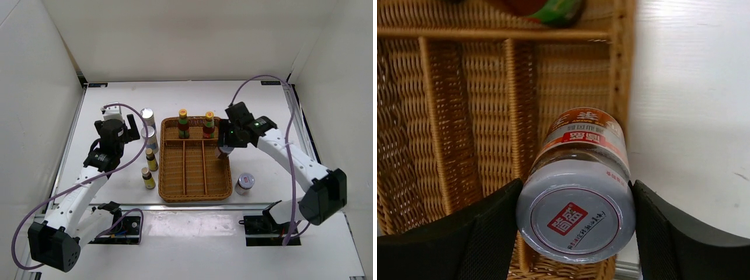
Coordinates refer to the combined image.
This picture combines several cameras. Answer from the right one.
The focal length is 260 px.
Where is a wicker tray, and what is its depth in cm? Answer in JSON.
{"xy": [443, 125], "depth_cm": 26.6}
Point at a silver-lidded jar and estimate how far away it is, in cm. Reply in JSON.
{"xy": [578, 215], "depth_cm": 12.8}
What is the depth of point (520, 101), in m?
0.243
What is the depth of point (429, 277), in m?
0.062
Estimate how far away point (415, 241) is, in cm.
6.0
